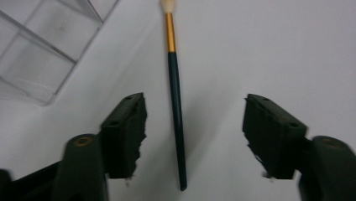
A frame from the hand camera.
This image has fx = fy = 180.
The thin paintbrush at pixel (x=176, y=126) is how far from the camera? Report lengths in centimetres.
14.3

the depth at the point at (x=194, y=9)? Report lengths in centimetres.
16.2

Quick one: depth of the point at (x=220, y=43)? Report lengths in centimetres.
15.8

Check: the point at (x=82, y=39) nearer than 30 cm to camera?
Yes.

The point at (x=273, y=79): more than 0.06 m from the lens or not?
Yes.

